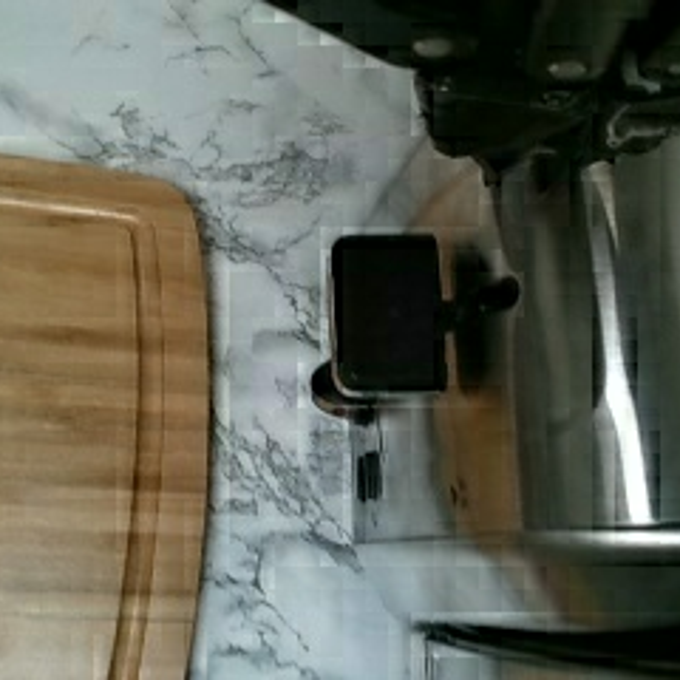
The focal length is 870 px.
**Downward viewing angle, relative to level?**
About 73 degrees

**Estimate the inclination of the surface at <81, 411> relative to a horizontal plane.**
About 1 degree

